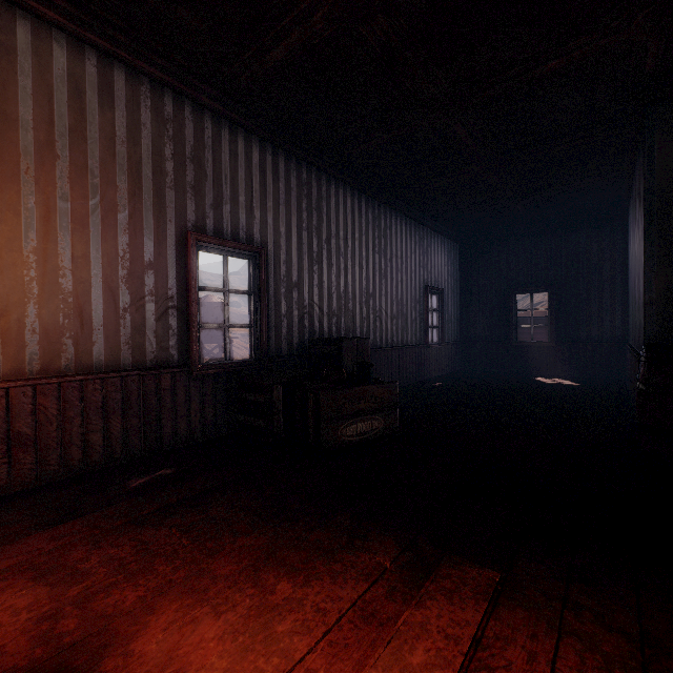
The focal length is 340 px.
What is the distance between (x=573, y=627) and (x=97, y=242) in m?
4.06

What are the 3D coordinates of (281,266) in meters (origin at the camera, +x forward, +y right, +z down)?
(4.70, -0.77, -0.98)

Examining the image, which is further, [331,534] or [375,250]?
[375,250]

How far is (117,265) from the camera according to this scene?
314 centimetres

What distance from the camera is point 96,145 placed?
119 inches

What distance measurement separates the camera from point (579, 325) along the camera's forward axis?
8.30 metres

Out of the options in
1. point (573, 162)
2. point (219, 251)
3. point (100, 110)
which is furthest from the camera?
point (573, 162)

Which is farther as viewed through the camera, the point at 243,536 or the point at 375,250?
the point at 375,250

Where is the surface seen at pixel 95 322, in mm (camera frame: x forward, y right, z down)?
(3010, -2159, -127)

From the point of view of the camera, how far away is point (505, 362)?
935 centimetres

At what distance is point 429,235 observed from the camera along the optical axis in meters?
8.52

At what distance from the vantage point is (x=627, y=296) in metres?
7.73

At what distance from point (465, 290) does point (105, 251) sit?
918 cm

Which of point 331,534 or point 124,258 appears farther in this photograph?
point 124,258

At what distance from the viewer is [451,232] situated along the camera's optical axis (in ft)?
31.0

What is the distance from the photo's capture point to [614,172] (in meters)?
5.99

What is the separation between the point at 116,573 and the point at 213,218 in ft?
11.2

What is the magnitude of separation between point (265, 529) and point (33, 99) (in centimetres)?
371

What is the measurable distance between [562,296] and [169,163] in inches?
355

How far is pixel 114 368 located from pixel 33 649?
2.23 m

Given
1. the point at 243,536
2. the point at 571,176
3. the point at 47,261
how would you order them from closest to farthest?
the point at 243,536
the point at 47,261
the point at 571,176

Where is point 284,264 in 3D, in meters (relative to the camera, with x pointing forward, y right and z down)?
(4.75, -0.73, -1.02)

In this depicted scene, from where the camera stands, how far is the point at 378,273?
664 centimetres
